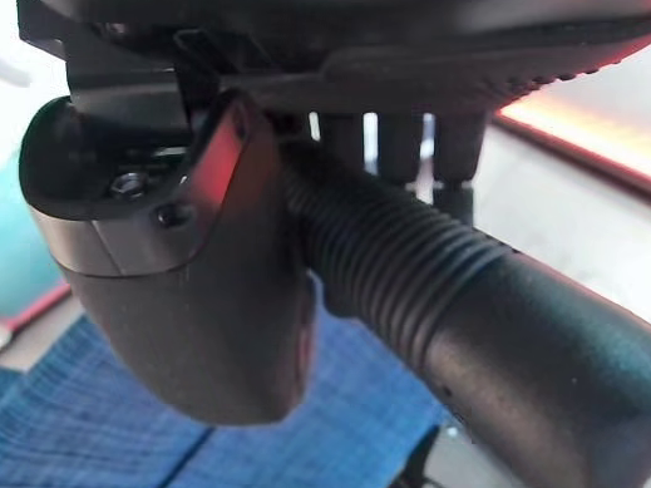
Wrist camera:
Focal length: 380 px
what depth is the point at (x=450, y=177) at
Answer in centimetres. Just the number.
10.8

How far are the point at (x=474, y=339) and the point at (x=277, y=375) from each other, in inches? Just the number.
1.8

